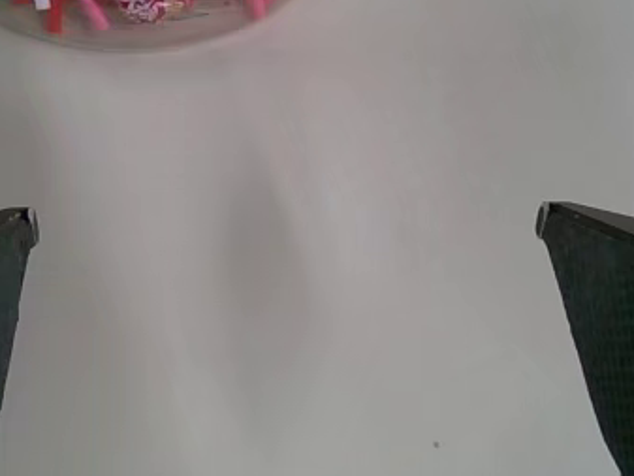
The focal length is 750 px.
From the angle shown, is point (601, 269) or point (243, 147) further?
point (243, 147)

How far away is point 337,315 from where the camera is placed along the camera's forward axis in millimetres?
188

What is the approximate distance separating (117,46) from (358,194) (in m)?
0.086

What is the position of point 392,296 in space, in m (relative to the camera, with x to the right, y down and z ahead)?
(0.019, 0.014, 0.192)

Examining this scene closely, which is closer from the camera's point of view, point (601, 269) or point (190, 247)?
point (601, 269)

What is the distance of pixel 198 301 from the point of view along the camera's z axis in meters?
0.184

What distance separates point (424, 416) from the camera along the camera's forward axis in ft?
0.575

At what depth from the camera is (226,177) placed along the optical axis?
20.4 cm

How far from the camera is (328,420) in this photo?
0.174m

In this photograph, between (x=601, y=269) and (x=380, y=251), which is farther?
(x=380, y=251)

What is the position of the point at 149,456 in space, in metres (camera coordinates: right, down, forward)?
(-0.036, 0.047, 0.162)

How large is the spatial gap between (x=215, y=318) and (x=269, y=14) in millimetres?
105

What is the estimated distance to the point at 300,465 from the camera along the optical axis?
0.553ft

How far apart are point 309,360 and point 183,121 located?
0.079m

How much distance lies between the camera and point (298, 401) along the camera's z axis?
17.6cm

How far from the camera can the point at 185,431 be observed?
6.59 inches

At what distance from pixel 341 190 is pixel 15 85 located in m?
0.100

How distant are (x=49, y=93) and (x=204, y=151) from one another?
0.049 metres

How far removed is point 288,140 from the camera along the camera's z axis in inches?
8.43

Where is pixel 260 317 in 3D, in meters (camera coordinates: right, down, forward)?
(-0.014, 0.019, 0.185)

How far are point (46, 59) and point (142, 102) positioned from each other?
0.034 metres
